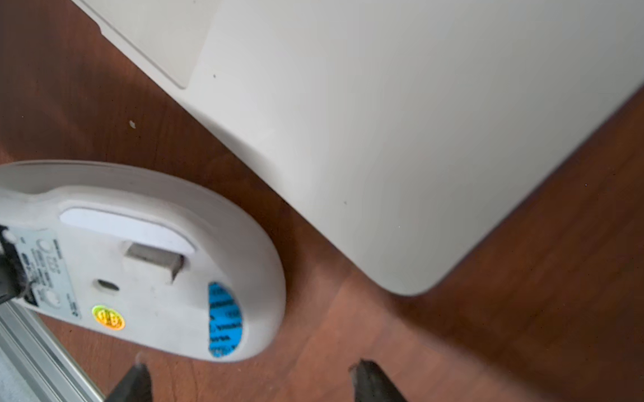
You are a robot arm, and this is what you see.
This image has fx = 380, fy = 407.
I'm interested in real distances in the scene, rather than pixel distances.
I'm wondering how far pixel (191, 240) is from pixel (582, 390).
About 4 in.
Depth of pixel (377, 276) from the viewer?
About 4 in.
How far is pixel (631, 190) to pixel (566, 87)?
About 1 in.
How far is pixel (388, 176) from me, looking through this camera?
About 4 in.
